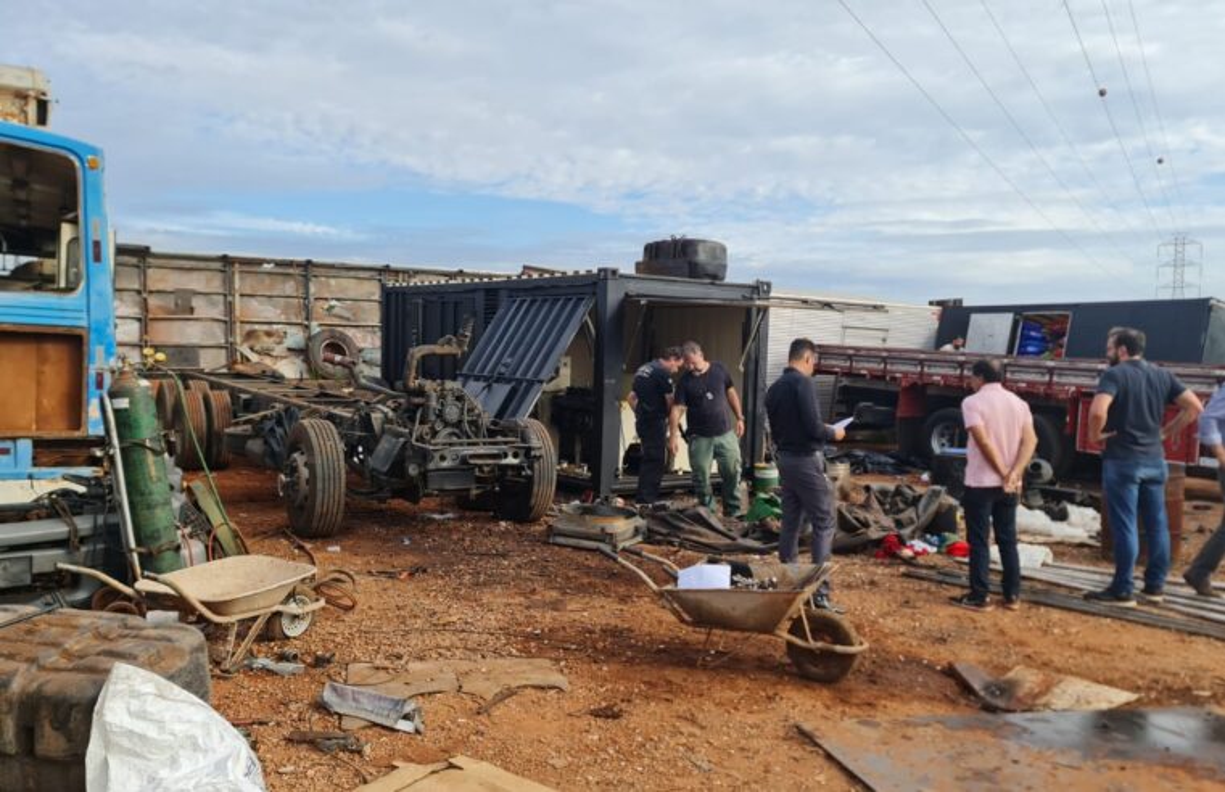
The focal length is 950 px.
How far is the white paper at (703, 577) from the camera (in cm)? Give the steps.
Endpoints: (676, 576), (731, 576)
Actual size ≈ 29.6 cm
Size in pixels = 731 − 676 = 55 px
Distance from the camera = focal length × actual size ÷ size in pixels = 950 × 29.6 ÷ 55 = 511.3 cm
